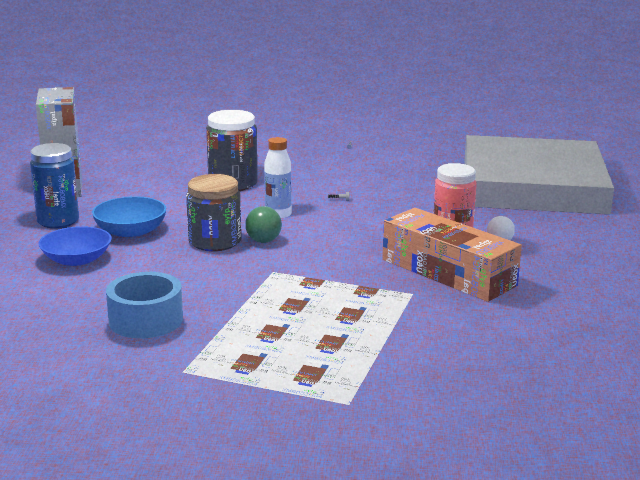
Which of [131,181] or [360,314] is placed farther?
[131,181]

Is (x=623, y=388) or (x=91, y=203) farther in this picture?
(x=91, y=203)

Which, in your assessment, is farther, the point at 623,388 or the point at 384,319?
the point at 384,319

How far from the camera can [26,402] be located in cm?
114.7

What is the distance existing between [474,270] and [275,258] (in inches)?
12.07

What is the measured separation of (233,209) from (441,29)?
5.526ft

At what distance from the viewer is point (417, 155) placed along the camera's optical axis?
1.95 m

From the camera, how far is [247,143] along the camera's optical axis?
173.3 centimetres

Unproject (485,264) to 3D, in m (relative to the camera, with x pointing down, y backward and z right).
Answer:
(0.033, -1.368, 0.225)

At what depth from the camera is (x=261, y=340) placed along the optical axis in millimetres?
1282

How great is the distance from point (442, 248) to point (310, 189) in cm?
42.0

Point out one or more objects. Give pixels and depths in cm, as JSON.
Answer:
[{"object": "bottle", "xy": [278, 177], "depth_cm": 162.6}]

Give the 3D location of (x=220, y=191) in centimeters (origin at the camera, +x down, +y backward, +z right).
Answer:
(-7.2, -149.3, -14.8)

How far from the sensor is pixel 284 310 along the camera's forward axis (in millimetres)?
1357

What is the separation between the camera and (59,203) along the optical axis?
5.208 feet

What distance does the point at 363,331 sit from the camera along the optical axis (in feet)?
4.28

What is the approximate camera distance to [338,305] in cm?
137.2

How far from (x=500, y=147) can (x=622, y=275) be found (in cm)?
45.4
